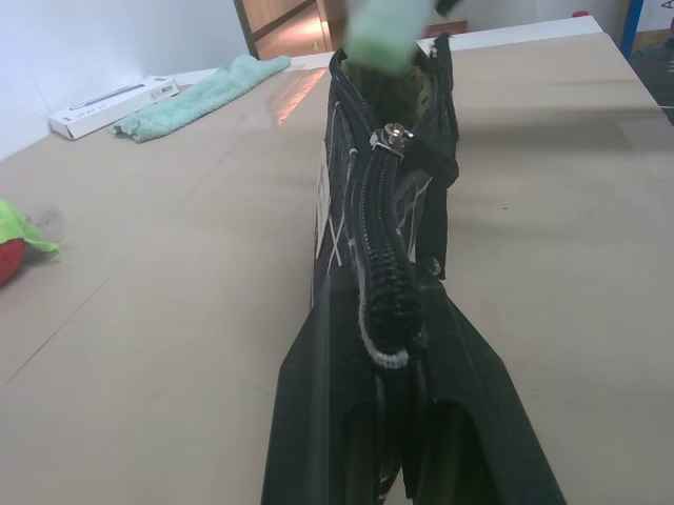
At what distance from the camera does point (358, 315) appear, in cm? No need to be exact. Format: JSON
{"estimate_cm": 7}
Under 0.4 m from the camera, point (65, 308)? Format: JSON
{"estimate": true}
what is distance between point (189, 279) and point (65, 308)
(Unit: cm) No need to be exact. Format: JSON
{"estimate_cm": 9}
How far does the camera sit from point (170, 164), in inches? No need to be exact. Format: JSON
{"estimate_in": 17}
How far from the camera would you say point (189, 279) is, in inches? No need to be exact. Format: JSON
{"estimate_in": 11}
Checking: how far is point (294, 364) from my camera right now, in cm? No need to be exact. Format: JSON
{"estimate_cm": 6}
